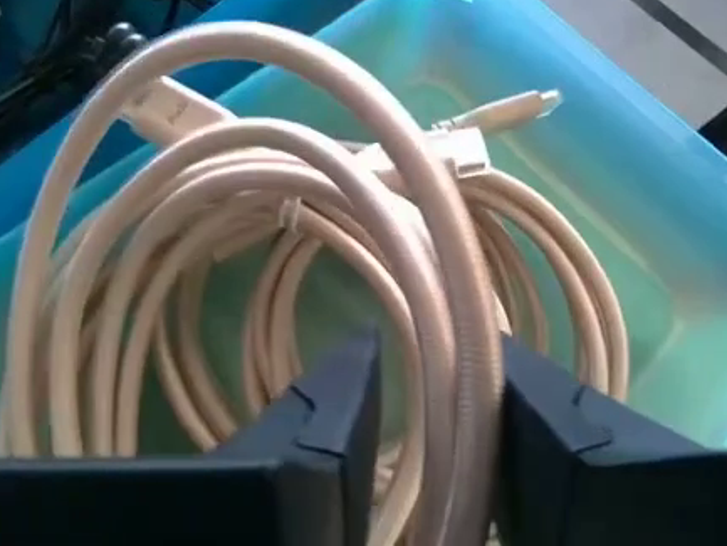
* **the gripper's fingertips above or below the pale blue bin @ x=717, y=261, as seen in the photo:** below
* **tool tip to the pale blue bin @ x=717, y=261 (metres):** 0.17
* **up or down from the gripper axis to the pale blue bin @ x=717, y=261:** down
